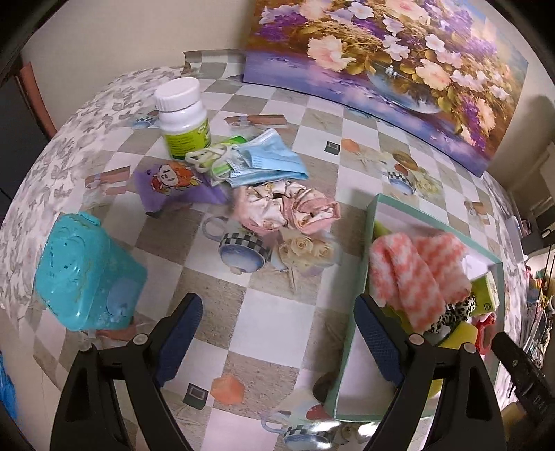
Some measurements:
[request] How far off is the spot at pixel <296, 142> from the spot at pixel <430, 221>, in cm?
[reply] I get 21.1 cm.
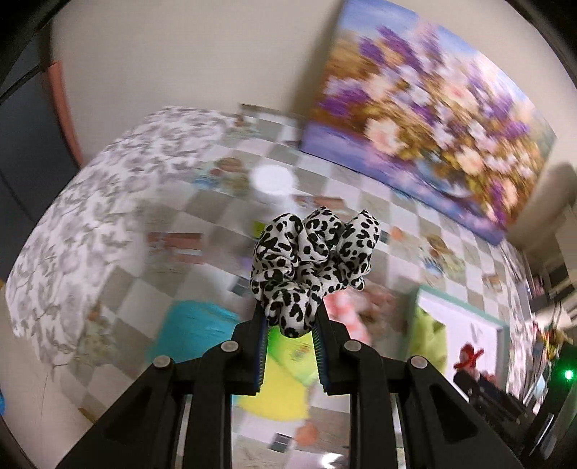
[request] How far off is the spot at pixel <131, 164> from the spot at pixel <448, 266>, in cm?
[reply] I get 67.9 cm.
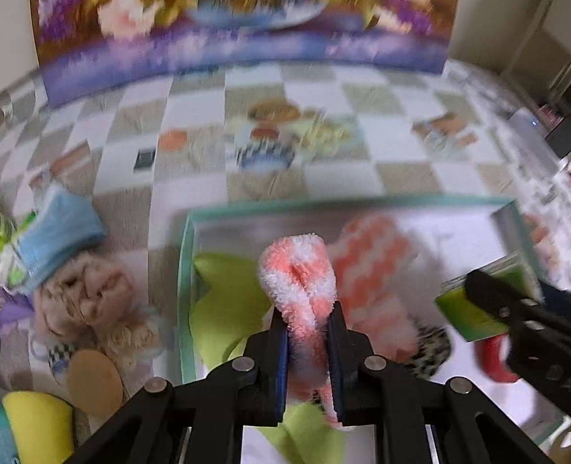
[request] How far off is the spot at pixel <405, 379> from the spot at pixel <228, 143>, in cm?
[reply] I get 23.7 cm.
